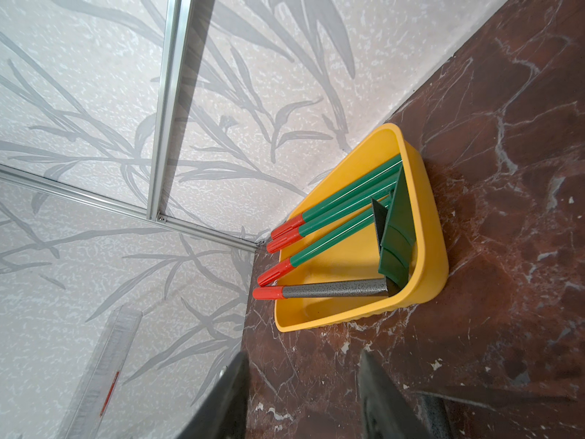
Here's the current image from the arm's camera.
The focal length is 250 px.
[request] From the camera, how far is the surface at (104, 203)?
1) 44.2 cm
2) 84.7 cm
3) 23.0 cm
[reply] 2
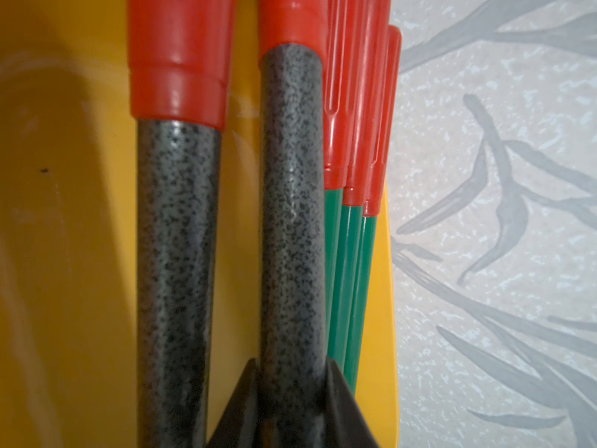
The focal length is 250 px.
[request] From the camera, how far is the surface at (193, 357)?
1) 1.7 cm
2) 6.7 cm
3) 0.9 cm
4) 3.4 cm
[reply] 2
